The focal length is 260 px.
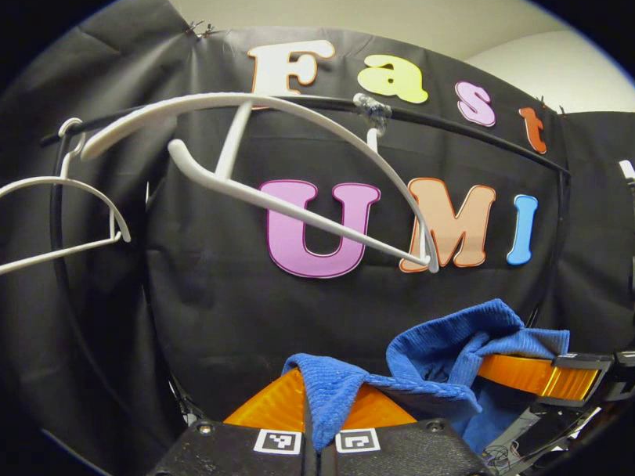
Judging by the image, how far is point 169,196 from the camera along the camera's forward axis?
1.934 ft

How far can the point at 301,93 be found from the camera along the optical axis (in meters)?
0.59

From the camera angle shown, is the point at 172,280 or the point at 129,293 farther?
the point at 172,280

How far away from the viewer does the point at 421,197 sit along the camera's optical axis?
63.2cm

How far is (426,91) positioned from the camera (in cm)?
62.0

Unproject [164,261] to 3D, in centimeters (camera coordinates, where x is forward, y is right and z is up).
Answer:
(60.0, -42.4, -7.0)

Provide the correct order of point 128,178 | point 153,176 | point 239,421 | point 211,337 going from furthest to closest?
point 211,337 > point 153,176 > point 128,178 > point 239,421

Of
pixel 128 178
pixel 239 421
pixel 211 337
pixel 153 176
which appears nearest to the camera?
pixel 239 421

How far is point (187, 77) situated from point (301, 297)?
2.813 ft

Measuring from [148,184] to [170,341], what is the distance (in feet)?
1.72

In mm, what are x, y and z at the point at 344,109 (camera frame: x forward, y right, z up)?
(227, 28, 151)

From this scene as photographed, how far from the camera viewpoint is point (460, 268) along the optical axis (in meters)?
0.66

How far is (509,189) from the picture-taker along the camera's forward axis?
2.149 ft

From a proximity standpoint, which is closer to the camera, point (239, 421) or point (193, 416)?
point (239, 421)

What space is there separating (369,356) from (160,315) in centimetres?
63.7

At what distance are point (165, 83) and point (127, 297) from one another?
0.69m

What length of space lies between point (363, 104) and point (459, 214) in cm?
56.4

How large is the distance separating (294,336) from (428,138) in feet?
2.45

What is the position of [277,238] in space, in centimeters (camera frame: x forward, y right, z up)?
(62.3, -10.0, -0.1)

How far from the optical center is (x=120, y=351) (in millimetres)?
433

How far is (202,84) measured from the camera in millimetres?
578

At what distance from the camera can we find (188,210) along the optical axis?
0.60 metres
